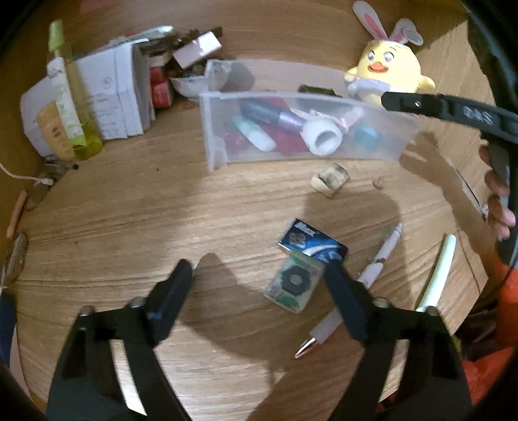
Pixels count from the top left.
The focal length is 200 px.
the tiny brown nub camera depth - 191 mm
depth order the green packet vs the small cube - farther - the small cube
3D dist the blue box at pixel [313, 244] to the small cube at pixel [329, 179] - 71 mm
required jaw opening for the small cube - 25 mm
